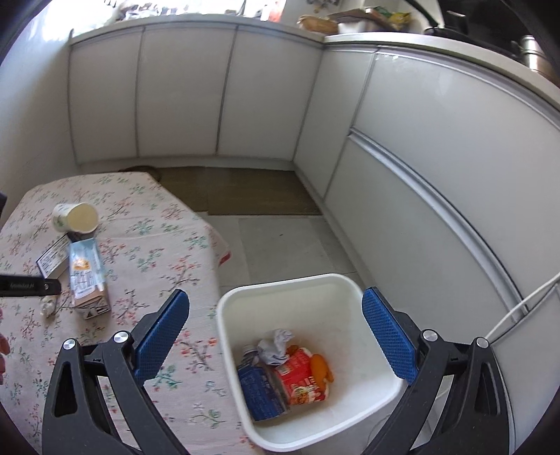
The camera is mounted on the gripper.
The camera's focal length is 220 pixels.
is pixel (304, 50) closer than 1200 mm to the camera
Yes

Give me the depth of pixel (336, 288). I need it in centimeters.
34 cm or so.

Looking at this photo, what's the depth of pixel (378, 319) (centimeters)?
9 cm, roughly.

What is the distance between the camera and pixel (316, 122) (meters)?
Around 0.85 m.

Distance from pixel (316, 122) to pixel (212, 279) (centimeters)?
About 83 cm.

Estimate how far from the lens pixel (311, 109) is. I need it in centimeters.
Its depth is about 88 cm.

